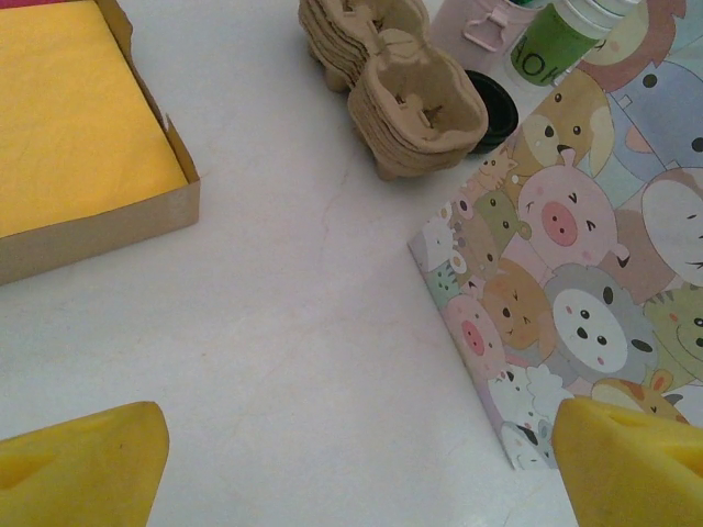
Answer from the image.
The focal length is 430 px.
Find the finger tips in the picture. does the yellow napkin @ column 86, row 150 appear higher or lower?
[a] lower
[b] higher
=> b
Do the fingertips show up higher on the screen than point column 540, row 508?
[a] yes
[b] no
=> a
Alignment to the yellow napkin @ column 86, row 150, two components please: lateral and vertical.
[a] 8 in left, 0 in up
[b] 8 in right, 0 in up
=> a
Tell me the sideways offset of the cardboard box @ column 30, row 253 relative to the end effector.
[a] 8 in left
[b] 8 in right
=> a
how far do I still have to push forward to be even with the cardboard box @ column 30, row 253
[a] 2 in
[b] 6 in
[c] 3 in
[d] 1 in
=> b
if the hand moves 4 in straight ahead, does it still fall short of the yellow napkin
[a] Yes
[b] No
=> a
